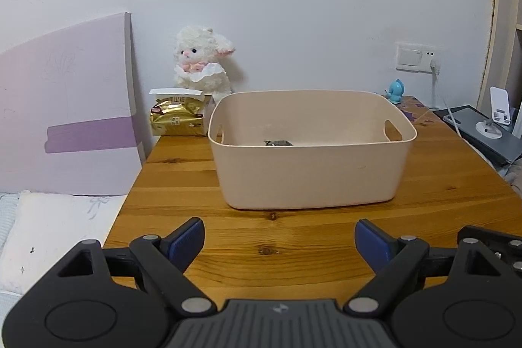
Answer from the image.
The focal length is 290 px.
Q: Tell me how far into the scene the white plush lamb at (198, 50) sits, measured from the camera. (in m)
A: 0.640
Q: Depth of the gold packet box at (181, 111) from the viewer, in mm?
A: 607
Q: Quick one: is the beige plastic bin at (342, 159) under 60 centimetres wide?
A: yes
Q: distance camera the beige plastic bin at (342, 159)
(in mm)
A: 352
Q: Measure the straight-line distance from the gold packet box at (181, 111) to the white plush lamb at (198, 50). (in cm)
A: 15.9
